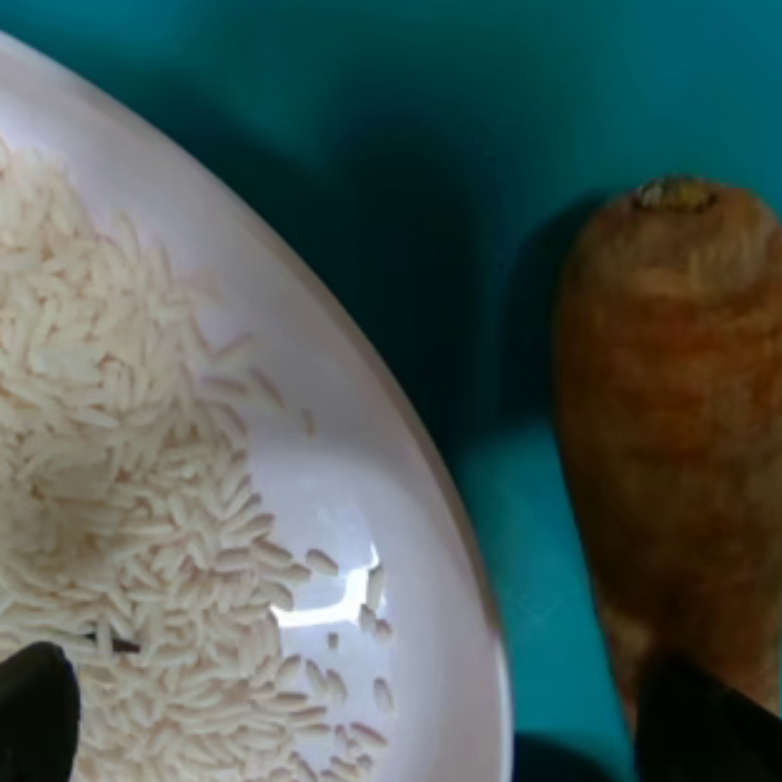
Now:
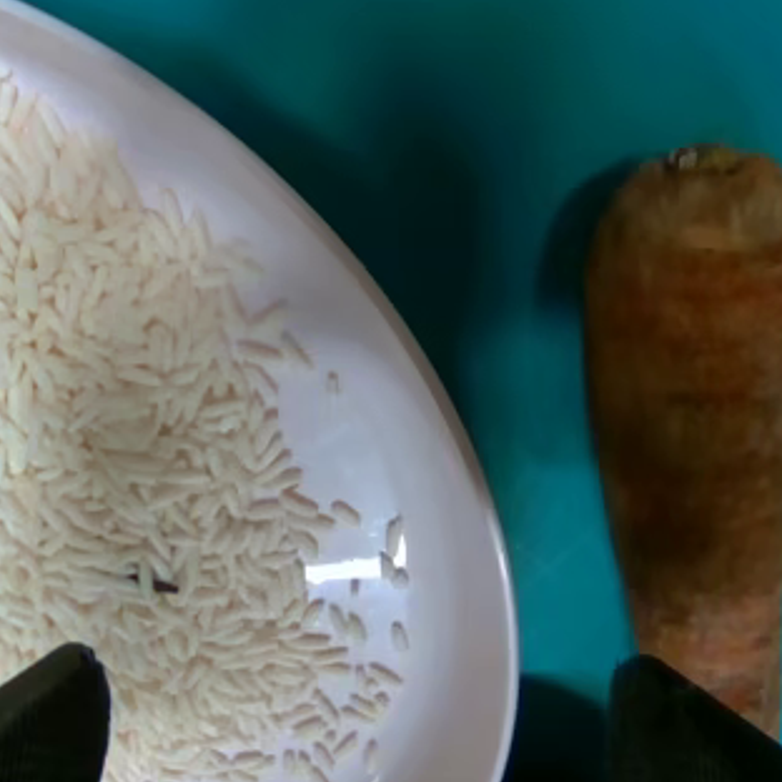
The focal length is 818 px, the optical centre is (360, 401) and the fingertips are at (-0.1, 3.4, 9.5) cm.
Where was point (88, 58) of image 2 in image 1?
[35, 74]
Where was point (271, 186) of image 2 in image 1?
[235, 212]
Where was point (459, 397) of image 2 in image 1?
[443, 441]
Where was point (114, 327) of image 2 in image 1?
[65, 364]
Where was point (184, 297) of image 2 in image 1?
[141, 331]
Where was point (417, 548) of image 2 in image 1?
[400, 600]
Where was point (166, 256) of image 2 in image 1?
[122, 287]
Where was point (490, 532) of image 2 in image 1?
[476, 586]
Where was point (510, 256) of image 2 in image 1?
[494, 286]
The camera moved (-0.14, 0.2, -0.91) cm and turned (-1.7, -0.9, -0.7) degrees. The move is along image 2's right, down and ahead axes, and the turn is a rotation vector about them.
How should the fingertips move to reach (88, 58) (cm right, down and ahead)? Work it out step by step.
Match in image 1: (35, 74)
Lens distortion: small
With the camera's turn undone = (35, 74) rotated by (1.7, 0.9, 0.7) degrees = (50, 44)
Parallax in x = 50 - 88 = -38 px
Pixels from centre = 50 - 360 = -310 px
Depth = (focal length * move right - pixels from centre * move ahead) / parallax = (818 * (-0.14) - (-310) * (-0.91)) / (-38) = (-114.52 - 282.1) / (-38) = -396.62 / (-38) = 10.4 cm
Right of the camera = (x - centre x) * depth / focal length = (88 - 360) * 10.4 / 818 = -3.5 cm
Down from the camera = (y - centre y) * depth / focal length = (58 - 401) * 10.4 / 818 = -4.4 cm
Offset = (right, down, depth) - fingertips = (-3.5, -4.4, 10.4) - (-0.1, 3.4, 9.5) = (-3.4, -7.8, 0.9) cm
Would closing now pinch that exact spot? no
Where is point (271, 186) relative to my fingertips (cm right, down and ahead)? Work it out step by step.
Match in image 1: (235, 212)
Lens distortion: small
With the camera's turn undone = (235, 212) rotated by (1.7, 0.9, 0.7) degrees = (250, 185)
Parallax in x = 250 - 271 = -21 px
Pixels from centre = 250 - 360 = -110 px
Depth = (focal length * move right - pixels from centre * move ahead) / parallax = (818 * (-0.14) - (-110) * (-0.91)) / (-21) = (-114.52 - 100.1) / (-21) = -214.62 / (-21) = 10.2 cm
Right of the camera = (x - centre x) * depth / focal length = (271 - 360) * 10.2 / 818 = -1.1 cm
Down from the camera = (y - centre y) * depth / focal length = (186 - 401) * 10.2 / 818 = -2.7 cm
Offset = (right, down, depth) - fingertips = (-1.1, -2.7, 10.2) - (-0.1, 3.4, 9.5) = (-1.0, -6.1, 0.7) cm
Would closing now pinch that exact spot? no
